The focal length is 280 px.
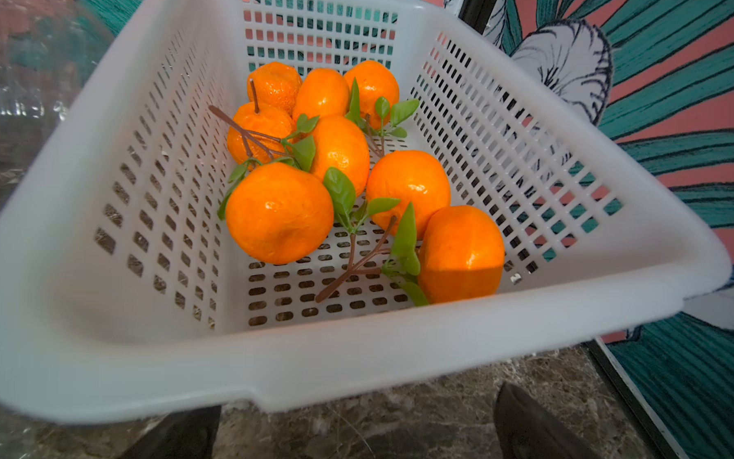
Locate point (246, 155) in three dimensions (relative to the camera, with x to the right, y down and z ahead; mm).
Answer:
(-85, -48, 192)

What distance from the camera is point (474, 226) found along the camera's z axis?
0.159 meters

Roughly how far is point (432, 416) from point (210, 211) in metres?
0.173

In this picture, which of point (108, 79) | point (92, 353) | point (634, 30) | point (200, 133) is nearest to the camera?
point (92, 353)

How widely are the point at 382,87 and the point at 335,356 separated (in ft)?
0.738

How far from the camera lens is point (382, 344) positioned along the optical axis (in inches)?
3.00

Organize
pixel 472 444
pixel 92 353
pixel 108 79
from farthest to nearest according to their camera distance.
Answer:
pixel 472 444 > pixel 108 79 > pixel 92 353

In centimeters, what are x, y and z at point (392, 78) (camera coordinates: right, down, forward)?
(2.2, -12.4, 25.1)

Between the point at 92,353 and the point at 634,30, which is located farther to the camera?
the point at 634,30

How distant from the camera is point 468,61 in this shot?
0.829ft

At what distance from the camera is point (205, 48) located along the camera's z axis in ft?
0.688

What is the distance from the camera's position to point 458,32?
0.264 meters

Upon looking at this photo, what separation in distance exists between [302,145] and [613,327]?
164mm

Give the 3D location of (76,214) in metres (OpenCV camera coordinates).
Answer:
(-0.084, -0.004, 0.077)

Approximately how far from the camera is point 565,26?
305mm

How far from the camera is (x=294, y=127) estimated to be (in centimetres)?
20.1

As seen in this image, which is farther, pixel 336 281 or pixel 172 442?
pixel 336 281

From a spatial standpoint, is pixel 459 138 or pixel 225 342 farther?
pixel 459 138

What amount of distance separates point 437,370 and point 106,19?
44.5 centimetres

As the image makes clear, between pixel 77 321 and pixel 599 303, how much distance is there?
0.161 meters

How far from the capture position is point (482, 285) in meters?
0.154

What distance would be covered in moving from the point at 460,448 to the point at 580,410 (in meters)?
0.090

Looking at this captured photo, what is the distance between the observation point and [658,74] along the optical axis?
23.6cm
